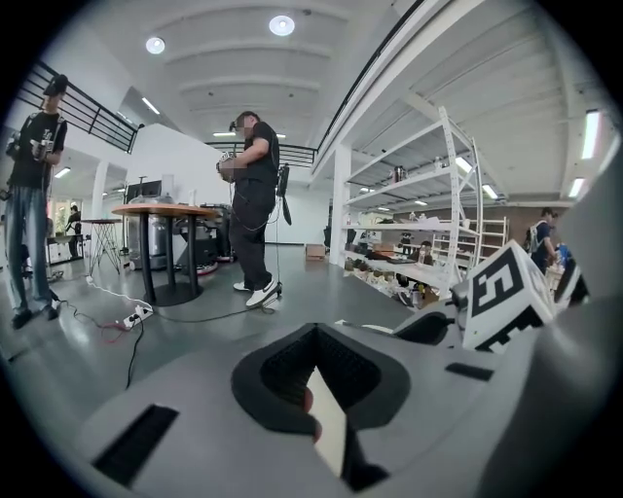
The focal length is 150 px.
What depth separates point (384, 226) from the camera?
4.977ft

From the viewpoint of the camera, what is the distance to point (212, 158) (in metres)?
2.73

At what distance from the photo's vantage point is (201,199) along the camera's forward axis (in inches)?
108.79

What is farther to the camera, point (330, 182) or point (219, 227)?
point (330, 182)

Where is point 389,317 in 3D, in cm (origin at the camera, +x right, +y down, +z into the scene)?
(58.4, 51.6, 99.1)

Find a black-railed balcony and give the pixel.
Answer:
(98, 102)

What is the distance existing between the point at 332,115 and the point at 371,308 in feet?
21.17

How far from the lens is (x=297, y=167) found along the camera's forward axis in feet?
15.33

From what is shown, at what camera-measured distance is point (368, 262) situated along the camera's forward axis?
1756 mm

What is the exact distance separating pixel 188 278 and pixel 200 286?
33.6 centimetres

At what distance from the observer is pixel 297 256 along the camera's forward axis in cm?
350.5

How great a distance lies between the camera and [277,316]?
0.98 metres

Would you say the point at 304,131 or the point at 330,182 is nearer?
the point at 330,182

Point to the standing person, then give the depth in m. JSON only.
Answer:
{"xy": [254, 194], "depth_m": 0.996}

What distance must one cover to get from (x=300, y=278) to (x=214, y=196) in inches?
109.86

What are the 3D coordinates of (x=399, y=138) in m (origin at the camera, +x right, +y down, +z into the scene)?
(1.707, -2.214, 2.241)

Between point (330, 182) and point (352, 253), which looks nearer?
point (352, 253)

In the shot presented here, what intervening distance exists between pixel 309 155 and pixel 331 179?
4.630 ft

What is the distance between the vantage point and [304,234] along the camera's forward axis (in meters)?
5.98
